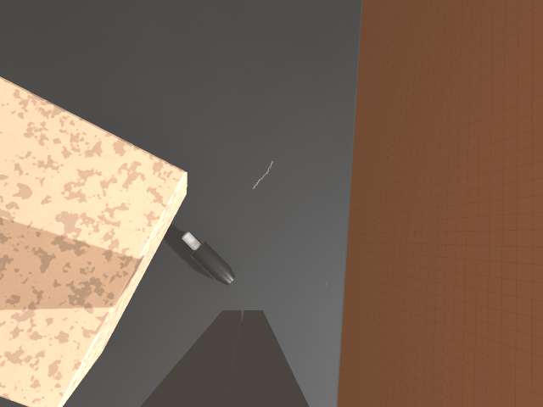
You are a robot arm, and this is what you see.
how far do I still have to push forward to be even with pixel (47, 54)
10.4 centimetres.
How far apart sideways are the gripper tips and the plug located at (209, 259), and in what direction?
2.4 centimetres to the left.
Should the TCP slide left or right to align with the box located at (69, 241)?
Left.
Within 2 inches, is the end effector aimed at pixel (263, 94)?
No.
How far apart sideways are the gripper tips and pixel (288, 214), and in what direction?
2.2 centimetres to the right.
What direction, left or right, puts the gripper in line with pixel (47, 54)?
Left.
